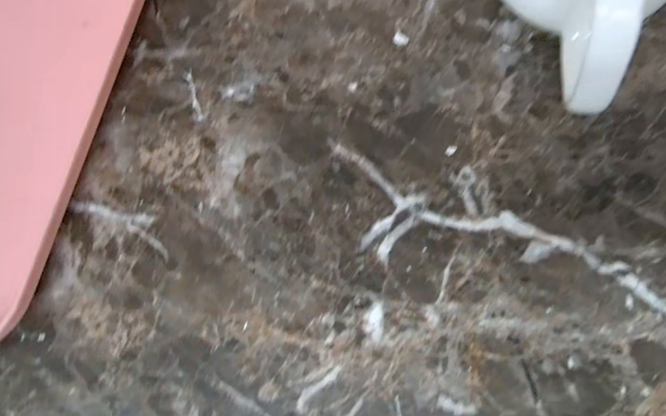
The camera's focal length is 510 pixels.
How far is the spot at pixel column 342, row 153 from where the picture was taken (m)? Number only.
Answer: 0.234
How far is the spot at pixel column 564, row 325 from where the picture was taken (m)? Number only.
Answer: 0.200
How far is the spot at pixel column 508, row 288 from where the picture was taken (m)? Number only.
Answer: 0.208
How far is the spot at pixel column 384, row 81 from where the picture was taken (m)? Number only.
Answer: 0.233
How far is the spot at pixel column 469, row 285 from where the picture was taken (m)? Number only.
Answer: 0.212
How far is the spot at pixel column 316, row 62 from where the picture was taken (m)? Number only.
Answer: 0.243
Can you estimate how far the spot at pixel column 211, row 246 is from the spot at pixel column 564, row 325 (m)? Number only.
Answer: 0.159
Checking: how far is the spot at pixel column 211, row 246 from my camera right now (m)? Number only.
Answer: 0.246
